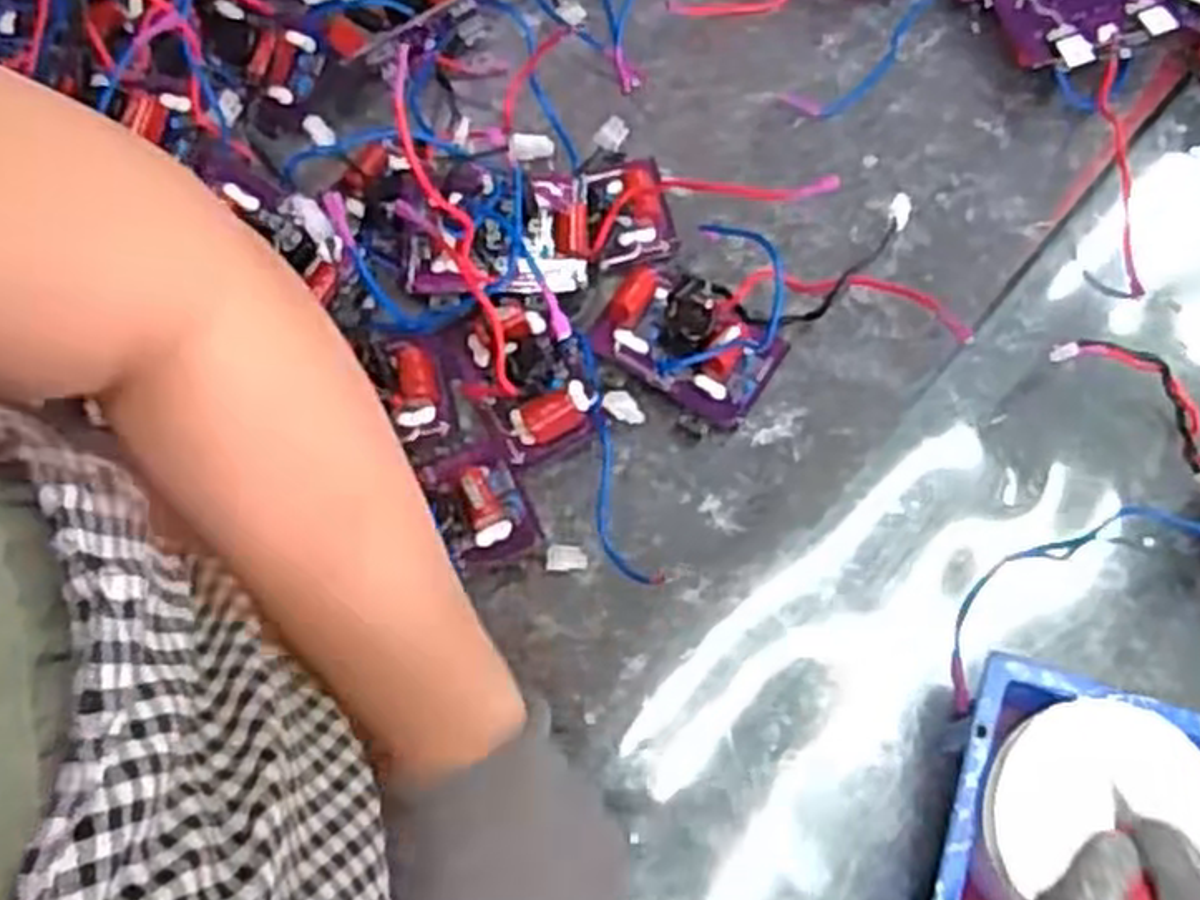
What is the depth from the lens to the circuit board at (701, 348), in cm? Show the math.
Opposite edges: (612, 289), (762, 390)
True size across the view ≈ 9.8 cm
Apparent size = √((762 - 612)² + (390 - 289)²) = 181 px
Focal length ≈ 1150 px
Depth = focal length · true size / apparent size = 1150 · 9.8 / 181 = 62.3 cm
